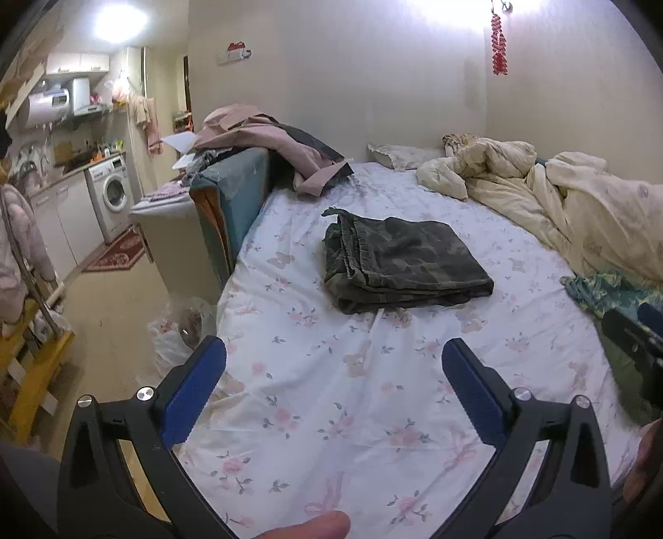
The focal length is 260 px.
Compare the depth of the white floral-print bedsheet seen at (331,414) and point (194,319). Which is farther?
point (194,319)
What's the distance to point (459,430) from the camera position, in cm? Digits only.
24.0
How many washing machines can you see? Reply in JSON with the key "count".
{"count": 1}
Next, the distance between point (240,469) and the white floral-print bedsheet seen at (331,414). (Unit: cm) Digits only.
13.2
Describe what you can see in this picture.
A folded camouflage garment lies on a bed with a floral sheet, with a rumpled cream quilt to the right, a pile of clothes at the far left corner of the bed, and a small kitchen area in the background on the left.
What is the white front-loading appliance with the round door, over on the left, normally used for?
It is a washing machine, used for washing clothes and other laundry.
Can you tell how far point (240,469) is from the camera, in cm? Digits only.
20.9
